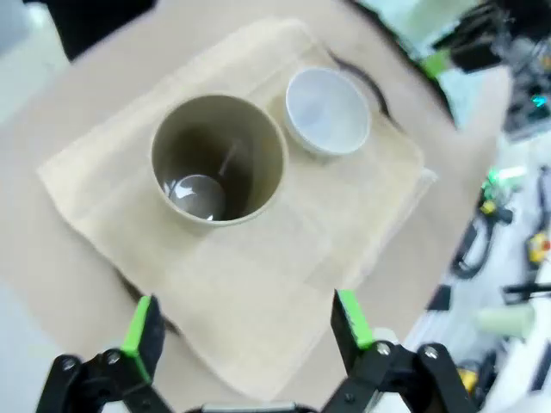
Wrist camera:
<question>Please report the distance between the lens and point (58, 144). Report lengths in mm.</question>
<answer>Approx. 292mm</answer>
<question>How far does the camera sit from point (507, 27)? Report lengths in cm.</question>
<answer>Approx. 19.5cm</answer>
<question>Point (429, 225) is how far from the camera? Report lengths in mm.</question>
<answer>Approx. 452mm</answer>
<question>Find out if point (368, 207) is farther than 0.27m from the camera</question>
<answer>Yes</answer>
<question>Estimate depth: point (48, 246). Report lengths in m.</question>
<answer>Approx. 0.274m</answer>
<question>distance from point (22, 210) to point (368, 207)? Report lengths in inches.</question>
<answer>Approx. 16.7in</answer>
